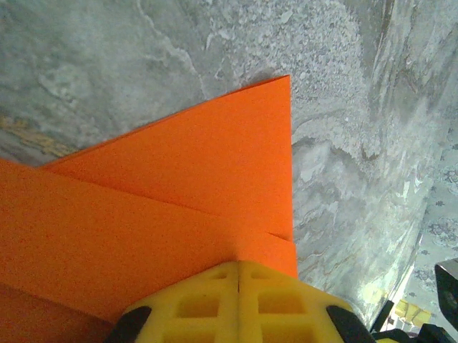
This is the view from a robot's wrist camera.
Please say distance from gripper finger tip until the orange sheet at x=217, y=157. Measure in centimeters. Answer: 4.4
